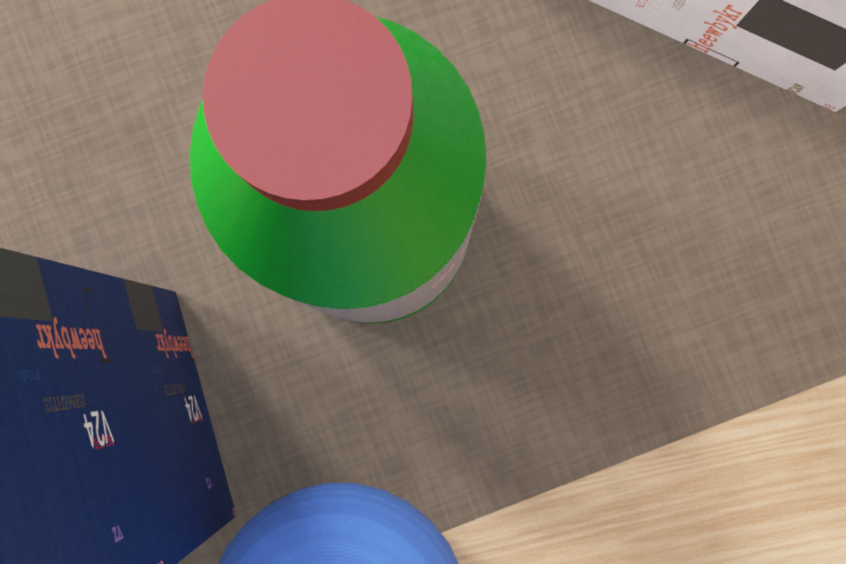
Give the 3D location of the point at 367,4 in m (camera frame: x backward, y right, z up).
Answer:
(-0.342, -0.016, 0.081)

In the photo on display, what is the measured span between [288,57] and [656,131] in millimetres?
192

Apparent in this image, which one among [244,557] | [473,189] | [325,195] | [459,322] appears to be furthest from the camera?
[459,322]

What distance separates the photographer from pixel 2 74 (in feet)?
1.123

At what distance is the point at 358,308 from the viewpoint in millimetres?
235

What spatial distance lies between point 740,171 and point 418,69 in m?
0.165

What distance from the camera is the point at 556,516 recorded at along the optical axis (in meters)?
0.333

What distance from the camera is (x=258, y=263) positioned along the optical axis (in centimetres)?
21.1

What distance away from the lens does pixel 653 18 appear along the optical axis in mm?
331

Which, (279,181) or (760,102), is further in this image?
(760,102)

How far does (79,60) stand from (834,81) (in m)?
0.213

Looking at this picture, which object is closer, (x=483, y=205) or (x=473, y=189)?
(x=473, y=189)

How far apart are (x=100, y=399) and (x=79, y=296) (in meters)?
0.022

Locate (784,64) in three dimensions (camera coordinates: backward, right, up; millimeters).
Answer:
(-320, 99, 59)

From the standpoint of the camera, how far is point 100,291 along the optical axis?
0.843 feet

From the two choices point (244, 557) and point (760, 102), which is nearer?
point (244, 557)

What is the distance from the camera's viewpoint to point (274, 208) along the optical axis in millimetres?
190

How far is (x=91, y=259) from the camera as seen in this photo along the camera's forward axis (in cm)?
33.9

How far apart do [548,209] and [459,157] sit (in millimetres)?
134

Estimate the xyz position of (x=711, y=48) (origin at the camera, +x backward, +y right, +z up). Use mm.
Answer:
(-334, 82, 66)

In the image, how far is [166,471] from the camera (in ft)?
0.883

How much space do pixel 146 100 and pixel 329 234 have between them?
0.167m

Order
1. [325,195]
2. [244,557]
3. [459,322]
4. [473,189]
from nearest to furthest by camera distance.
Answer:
[325,195]
[473,189]
[244,557]
[459,322]
